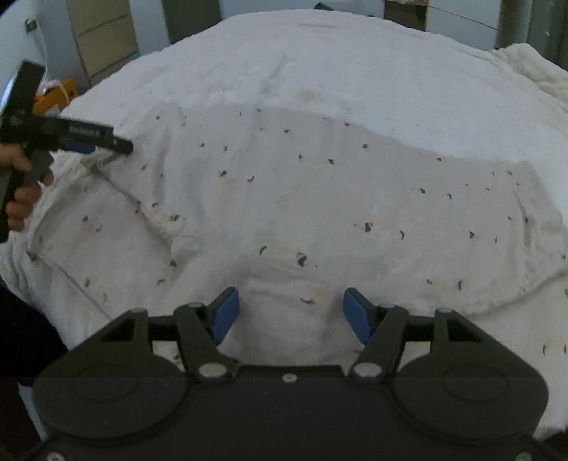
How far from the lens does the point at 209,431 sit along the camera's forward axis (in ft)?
0.148

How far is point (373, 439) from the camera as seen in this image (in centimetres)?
4.4

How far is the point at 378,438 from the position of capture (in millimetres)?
44

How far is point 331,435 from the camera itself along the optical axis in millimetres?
45

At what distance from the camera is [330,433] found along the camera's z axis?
0.046 meters

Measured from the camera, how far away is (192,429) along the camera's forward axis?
0.045m

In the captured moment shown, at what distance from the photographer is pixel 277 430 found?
0.154 ft

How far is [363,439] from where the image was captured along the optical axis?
0.044m

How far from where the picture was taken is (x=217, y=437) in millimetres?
44
